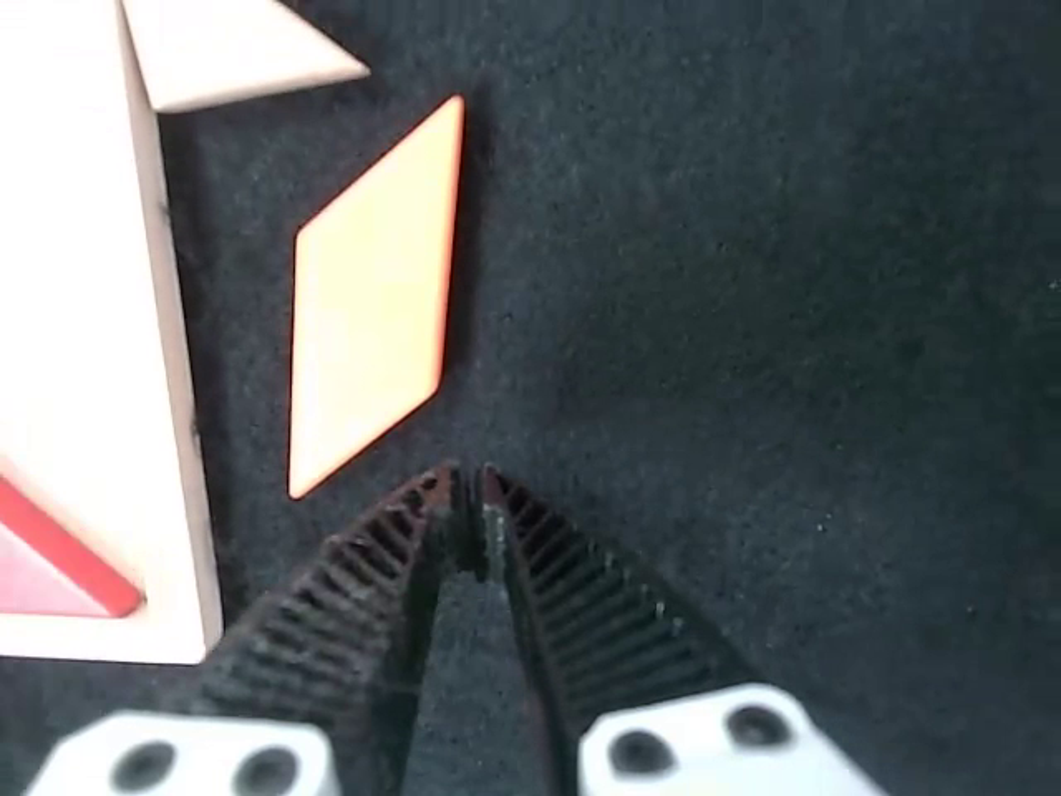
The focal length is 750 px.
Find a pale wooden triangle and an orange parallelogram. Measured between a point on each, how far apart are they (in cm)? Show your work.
Pale wooden triangle: pixel (234, 50), depth ≈ 12.0 cm
Orange parallelogram: pixel (373, 299), depth ≈ 12.9 cm
Offset in the image plane ≈ 4.3 cm
Depth offset = 12.9 − 12.0 = 0.9 cm
Straight-line distance = √(offset in the image plane² + depth offset²) = √(4.3² + 0.9²) = 4.4 cm
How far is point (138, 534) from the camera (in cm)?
14.9
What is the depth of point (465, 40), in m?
0.126
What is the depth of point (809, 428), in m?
0.143
